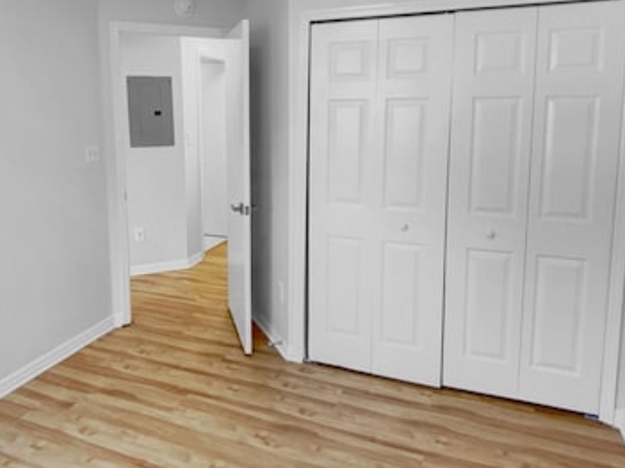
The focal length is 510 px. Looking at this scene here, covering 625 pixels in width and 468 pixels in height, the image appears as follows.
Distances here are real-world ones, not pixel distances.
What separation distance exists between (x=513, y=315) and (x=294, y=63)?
5.57ft

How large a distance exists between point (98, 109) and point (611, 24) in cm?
279

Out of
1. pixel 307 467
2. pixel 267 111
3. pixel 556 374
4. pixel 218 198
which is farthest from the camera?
pixel 218 198

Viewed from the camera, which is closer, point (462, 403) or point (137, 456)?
point (137, 456)

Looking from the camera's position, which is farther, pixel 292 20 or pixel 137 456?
pixel 292 20

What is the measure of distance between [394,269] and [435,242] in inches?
10.3

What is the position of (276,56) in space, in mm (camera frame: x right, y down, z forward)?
(-212, -1026, 2876)

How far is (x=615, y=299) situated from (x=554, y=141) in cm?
76

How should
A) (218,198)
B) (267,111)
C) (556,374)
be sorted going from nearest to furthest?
(556,374) < (267,111) < (218,198)

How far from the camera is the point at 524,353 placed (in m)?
2.65

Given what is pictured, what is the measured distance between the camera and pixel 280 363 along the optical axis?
10.1ft

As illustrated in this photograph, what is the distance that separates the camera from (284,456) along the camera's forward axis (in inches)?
88.5

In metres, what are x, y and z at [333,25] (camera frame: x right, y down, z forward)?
(0.10, -1.09, 2.63)

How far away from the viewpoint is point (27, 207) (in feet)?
8.78

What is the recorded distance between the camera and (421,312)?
9.12 feet

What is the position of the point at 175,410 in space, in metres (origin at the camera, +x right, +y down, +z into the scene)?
(-0.69, 0.87, 2.55)

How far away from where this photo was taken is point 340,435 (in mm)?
2418

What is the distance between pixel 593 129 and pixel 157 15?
8.44 ft

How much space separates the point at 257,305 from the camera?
371 cm

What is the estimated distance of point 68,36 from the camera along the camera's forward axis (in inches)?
112

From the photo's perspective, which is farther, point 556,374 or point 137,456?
point 556,374

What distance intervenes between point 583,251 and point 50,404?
2683 mm

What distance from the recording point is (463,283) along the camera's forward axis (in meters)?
2.69
